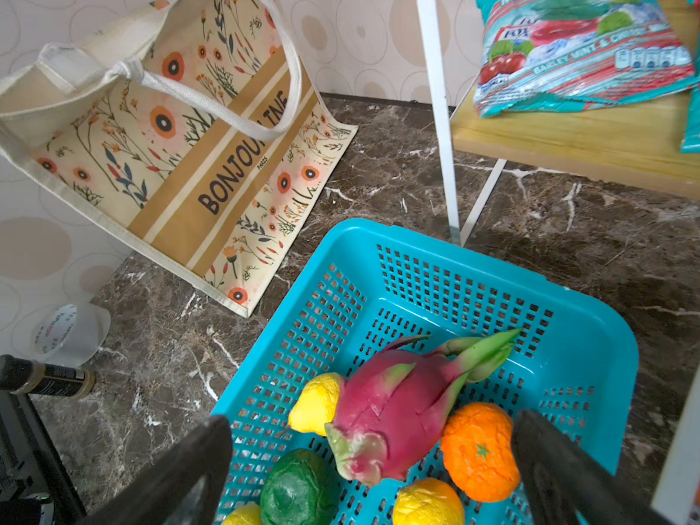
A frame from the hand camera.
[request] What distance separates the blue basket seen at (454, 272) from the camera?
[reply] ~25.2cm
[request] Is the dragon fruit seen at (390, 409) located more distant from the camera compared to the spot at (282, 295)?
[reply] no
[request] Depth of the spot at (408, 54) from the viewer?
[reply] ~49.5cm
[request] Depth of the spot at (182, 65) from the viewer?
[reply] ~34.6cm
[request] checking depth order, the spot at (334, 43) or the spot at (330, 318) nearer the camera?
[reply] the spot at (330, 318)
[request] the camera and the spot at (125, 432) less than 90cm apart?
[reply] yes
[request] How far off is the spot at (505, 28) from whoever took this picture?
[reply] ~21.8cm
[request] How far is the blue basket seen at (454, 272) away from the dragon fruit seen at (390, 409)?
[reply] ~11.8cm
